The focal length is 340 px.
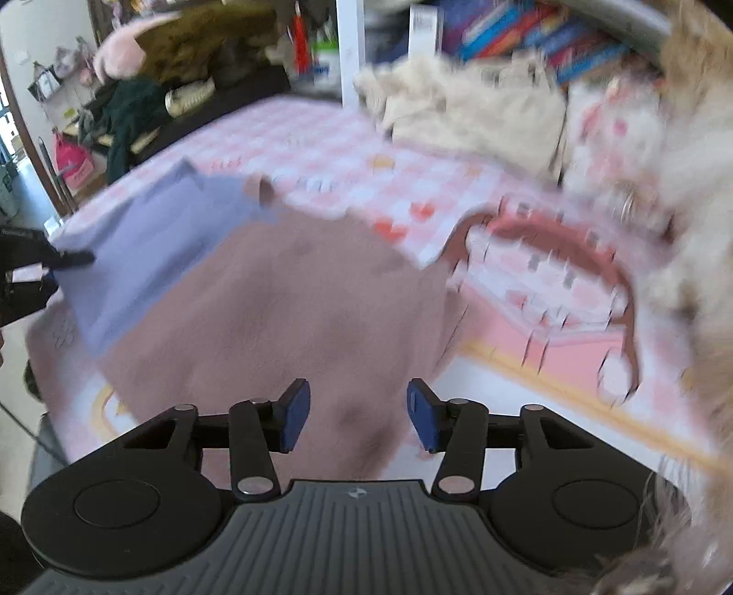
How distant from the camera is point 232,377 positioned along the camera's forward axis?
192 millimetres

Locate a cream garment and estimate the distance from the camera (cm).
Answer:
(467,105), 37.2 cm

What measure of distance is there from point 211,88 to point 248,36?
0.454ft

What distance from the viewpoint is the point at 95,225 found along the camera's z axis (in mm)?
326

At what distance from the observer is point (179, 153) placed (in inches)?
17.49

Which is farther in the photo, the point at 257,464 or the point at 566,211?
the point at 566,211

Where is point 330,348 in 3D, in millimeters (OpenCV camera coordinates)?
(-16, 28, 218)

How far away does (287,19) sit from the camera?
0.53m

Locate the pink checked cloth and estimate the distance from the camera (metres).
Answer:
[320, 137], 0.436 metres

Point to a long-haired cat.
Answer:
[687,182]

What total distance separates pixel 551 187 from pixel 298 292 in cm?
33.1

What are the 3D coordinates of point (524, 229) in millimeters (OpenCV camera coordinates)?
(166, -74, 302)

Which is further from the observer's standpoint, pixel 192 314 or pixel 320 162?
pixel 320 162

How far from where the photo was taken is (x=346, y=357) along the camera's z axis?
21.5 cm

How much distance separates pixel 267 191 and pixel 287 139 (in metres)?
0.15

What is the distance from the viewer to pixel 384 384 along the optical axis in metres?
0.20

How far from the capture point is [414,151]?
39.9 cm

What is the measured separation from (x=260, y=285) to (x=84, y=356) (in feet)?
0.57

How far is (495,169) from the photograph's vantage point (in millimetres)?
376

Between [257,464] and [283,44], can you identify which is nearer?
[257,464]
